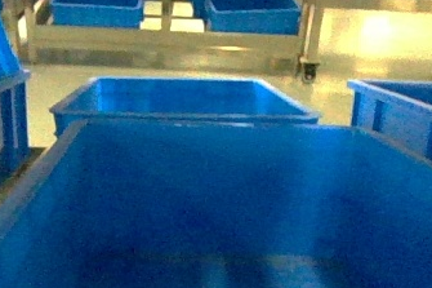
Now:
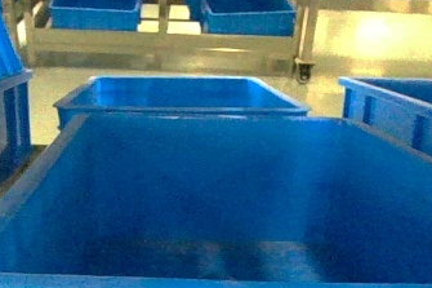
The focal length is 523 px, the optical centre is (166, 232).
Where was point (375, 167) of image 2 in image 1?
[392, 181]
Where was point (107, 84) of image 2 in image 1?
[108, 85]
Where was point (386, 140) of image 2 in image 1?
[405, 153]
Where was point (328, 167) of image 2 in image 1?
[339, 178]
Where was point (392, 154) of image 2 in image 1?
[412, 169]
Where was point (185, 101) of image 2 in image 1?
[188, 103]
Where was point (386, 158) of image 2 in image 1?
[404, 172]
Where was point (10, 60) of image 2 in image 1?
[7, 60]
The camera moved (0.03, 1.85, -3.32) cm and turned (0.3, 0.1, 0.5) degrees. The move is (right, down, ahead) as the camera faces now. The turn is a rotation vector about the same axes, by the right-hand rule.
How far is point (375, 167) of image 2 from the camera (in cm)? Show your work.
In image 1: (392, 181)
Lens distortion: small
With the camera's turn undone = (392, 181) rotated by (-0.3, -0.1, -0.5) degrees = (390, 182)
Shift in x = 390 - 375 = 15 px
Pixels from centre = 390 - 166 = 224 px
Depth = (focal length * move right - pixels from centre * move ahead) / shift = (523 * 0.03 - 224 * (-3.32)) / 15 = (15.69 - (-743.68)) / 15 = 759.37 / 15 = 50.6 cm
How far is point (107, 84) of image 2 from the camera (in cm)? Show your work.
In image 1: (108, 85)
Lens distortion: small
With the camera's turn undone = (108, 85) rotated by (-0.3, -0.1, -0.5) degrees = (106, 88)
Shift in y = 88 - 84 = 4 px, too small to triangulate
Depth by eye: about 100.6 cm
